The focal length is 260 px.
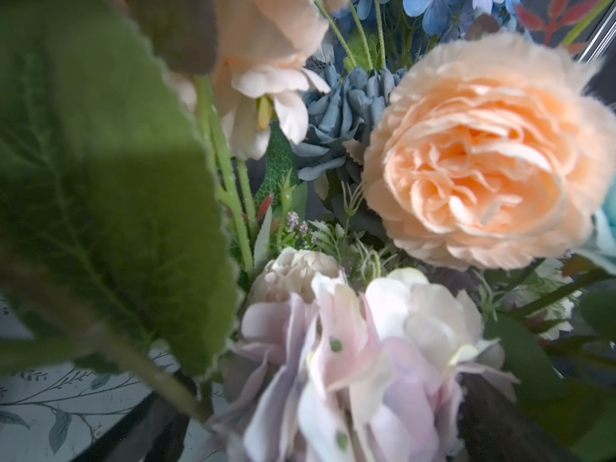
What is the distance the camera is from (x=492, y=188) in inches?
2.93

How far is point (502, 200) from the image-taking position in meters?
0.075

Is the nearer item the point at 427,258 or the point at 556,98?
the point at 556,98

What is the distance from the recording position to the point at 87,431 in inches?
11.31

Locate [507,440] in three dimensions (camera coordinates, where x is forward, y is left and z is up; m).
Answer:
(0.062, -0.050, -0.049)

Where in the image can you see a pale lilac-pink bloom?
(353, 351)

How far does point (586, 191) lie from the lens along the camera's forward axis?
0.070 m

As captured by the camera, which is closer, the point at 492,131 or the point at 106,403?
the point at 492,131

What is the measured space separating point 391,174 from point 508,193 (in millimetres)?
34

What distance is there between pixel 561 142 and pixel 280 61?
0.081 m

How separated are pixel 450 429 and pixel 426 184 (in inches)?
2.60

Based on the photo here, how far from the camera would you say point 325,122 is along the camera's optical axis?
14.7cm

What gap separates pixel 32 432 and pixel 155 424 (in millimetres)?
337

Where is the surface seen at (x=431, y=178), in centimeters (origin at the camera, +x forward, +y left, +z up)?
(8.2, -4.1, 1.6)

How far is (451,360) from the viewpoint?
0.068 m

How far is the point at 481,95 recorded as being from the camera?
7.2cm

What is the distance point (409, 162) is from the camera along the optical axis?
0.085 m
